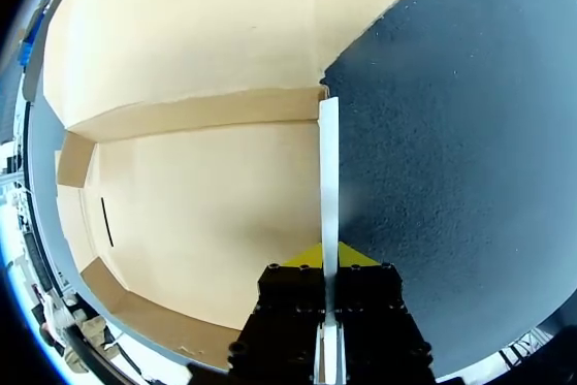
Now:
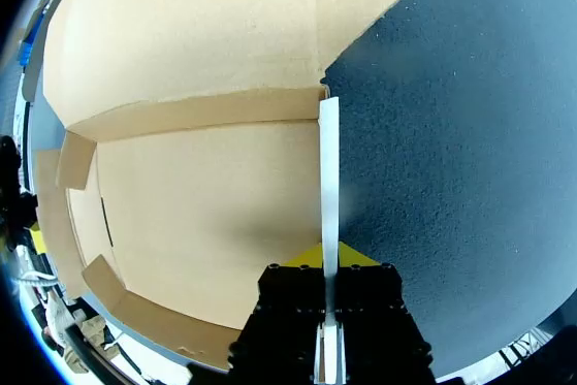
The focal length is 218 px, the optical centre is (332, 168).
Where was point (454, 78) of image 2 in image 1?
[454, 77]
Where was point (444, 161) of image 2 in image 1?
[444, 160]
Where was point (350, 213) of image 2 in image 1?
[350, 211]
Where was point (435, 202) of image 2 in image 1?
[435, 201]
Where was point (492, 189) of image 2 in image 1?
[493, 188]
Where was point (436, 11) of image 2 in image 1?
[435, 11]
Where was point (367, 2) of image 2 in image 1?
[367, 2]
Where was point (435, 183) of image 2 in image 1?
[435, 181]
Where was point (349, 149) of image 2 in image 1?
[349, 147]
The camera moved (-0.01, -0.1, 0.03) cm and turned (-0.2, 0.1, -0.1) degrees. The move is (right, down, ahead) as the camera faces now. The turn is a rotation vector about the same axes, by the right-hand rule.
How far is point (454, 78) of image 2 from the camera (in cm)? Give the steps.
Match in image 1: (454, 77)
Lens distortion: too large to triangulate
Depth by eye ≈ 10.1 cm
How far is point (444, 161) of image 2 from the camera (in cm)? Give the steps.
Match in image 1: (444, 160)
Lens distortion: too large to triangulate
Depth by eye ≈ 10.5 cm
